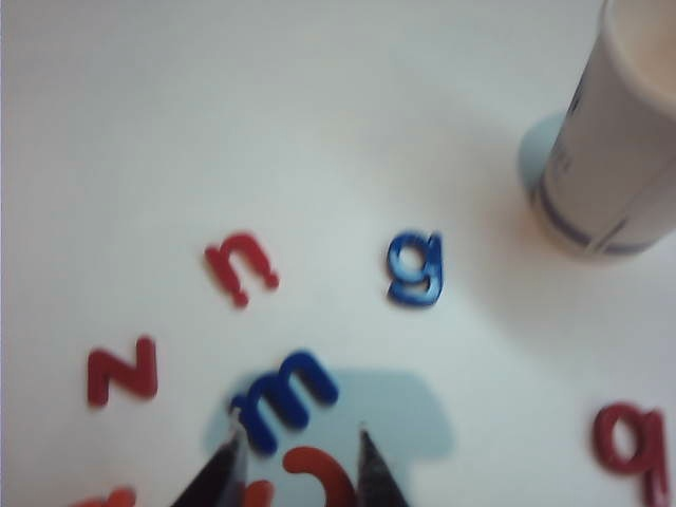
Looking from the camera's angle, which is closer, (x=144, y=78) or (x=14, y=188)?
(x=14, y=188)

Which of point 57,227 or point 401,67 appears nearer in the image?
point 57,227

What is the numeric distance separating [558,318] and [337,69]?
6.48 inches

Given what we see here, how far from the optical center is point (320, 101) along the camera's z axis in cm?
24.4

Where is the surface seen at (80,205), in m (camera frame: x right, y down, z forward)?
(-0.115, -0.020, 0.212)

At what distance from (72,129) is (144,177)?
0.048 metres

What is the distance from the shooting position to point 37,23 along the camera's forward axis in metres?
0.268

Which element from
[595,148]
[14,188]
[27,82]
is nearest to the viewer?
[595,148]

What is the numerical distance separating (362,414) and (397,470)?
2.2 cm

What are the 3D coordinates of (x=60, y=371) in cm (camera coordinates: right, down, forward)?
(-10.4, 4.4, 17.8)

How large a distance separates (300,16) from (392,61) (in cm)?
6.2

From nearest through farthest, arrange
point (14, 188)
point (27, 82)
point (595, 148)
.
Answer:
point (595, 148) → point (14, 188) → point (27, 82)

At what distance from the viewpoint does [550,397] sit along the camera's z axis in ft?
0.582

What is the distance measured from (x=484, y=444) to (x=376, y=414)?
3.9 centimetres

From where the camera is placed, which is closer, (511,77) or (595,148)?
(595,148)

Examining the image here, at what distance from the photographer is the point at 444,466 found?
0.544ft

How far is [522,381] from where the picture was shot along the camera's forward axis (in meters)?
0.180

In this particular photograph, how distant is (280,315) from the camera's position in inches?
7.48

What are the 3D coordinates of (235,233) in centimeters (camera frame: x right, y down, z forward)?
(-4.6, -0.8, 20.1)

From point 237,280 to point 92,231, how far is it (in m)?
0.069

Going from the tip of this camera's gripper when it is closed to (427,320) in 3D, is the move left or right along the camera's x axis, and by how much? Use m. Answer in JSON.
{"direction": "right", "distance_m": 0.042}

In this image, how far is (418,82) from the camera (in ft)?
0.825

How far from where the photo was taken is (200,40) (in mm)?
263

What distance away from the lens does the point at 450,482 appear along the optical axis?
163mm

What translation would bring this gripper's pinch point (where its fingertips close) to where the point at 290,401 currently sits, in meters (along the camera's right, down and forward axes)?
(-0.010, 0.016, 0.074)

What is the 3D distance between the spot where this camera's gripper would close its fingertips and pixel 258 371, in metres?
0.087

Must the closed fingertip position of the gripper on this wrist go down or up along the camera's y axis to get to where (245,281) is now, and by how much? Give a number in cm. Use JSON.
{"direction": "up", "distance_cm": 2.5}
